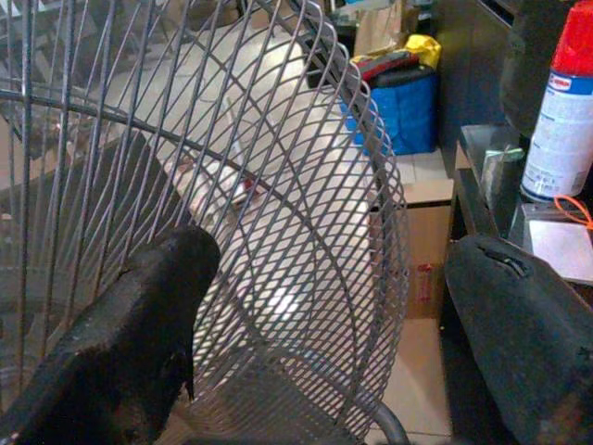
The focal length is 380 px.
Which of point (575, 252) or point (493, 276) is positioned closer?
point (493, 276)

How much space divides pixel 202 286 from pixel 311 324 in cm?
19.6

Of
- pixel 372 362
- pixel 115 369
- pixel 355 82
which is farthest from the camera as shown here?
pixel 372 362

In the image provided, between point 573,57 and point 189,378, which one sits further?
point 573,57

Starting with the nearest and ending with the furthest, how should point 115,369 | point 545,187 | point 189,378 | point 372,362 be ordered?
1. point 115,369
2. point 189,378
3. point 372,362
4. point 545,187

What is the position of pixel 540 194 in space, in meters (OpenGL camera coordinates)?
(0.277, 0.032, -0.433)

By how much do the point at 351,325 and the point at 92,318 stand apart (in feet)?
0.765

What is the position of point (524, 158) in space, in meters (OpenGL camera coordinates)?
(0.297, 0.084, -0.496)

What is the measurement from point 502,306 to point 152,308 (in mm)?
66

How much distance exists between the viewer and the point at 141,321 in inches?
2.50

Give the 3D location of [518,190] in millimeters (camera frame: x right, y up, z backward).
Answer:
(268, 38, -461)

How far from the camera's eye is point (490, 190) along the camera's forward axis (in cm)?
48.7

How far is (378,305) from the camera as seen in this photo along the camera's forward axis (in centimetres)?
27.4

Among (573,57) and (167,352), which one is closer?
(167,352)

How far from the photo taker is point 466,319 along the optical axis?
0.288 feet

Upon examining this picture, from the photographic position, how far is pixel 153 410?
0.068m

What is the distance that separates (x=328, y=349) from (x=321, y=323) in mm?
26

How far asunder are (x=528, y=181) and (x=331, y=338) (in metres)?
0.324

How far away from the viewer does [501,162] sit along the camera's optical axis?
512 mm

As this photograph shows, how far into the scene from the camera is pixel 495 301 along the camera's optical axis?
76 millimetres

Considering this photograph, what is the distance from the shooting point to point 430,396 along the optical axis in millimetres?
830

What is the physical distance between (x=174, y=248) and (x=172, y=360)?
2.3 centimetres

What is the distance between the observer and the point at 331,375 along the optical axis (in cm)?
28.9
